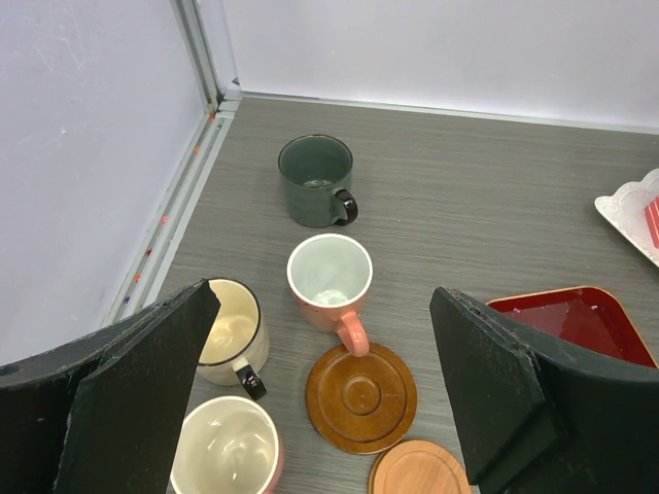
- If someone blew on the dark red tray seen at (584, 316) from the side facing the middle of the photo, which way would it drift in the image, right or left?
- Right
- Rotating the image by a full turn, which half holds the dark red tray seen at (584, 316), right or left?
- Right
